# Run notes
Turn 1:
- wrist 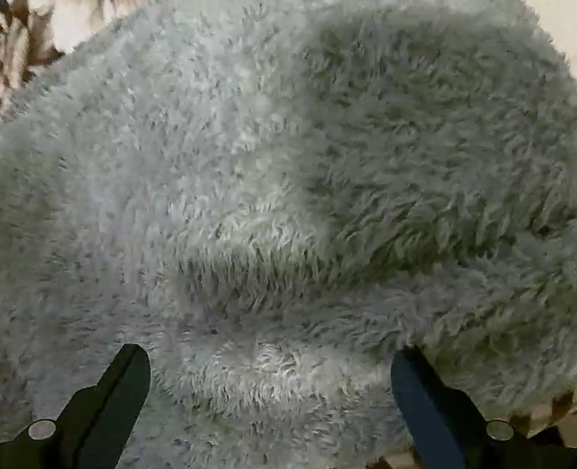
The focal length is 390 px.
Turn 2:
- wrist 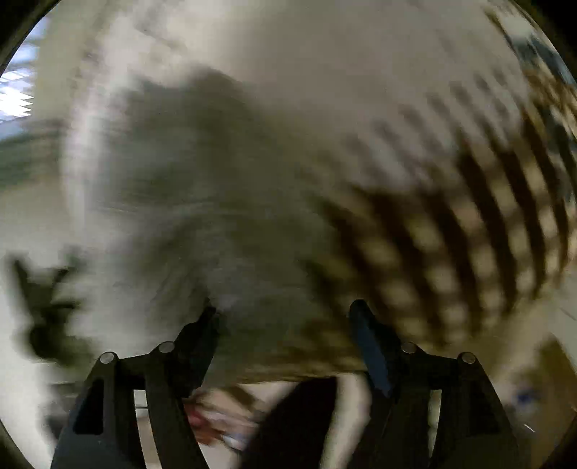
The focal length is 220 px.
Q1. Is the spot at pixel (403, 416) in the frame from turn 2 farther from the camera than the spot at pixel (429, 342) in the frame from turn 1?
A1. No.

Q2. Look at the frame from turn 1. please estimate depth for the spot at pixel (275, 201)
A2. 0.144 metres.

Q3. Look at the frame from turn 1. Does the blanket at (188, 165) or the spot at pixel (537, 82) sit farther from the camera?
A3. The blanket at (188, 165).

